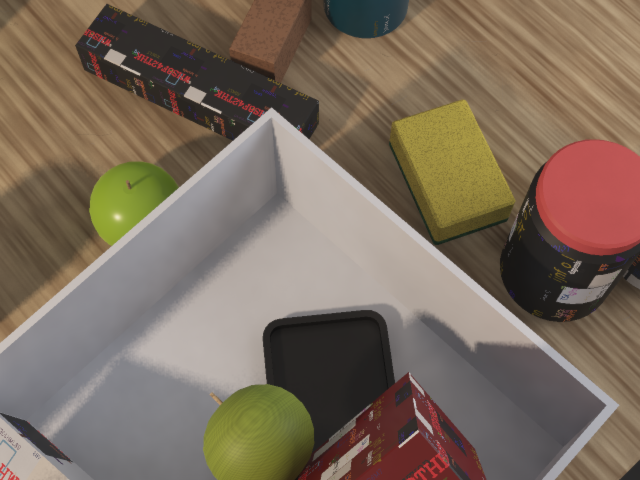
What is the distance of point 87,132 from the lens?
0.827 m

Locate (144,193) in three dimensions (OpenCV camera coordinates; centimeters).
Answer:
(-12.7, -3.4, 73.5)

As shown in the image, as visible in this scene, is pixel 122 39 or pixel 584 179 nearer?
pixel 584 179

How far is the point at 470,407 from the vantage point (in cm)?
73.4

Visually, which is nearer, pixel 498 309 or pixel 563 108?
pixel 498 309

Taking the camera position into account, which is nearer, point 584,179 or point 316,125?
point 584,179

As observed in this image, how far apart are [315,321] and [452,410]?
11.9 centimetres

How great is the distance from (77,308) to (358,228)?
20.2cm

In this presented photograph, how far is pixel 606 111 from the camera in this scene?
2.751 ft

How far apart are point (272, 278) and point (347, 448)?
0.216 metres

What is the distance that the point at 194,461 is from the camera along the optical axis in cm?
71.7

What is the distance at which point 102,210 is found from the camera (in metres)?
0.738

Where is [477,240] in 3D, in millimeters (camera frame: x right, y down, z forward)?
(123, 0, 791)

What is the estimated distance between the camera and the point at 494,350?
0.691m

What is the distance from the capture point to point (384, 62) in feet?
2.810

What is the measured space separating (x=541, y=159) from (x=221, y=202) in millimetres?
268

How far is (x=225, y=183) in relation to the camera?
713 mm

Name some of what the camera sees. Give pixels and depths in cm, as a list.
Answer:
- box [187, 76]: 80.5 cm
- jar [574, 231]: 64.2 cm
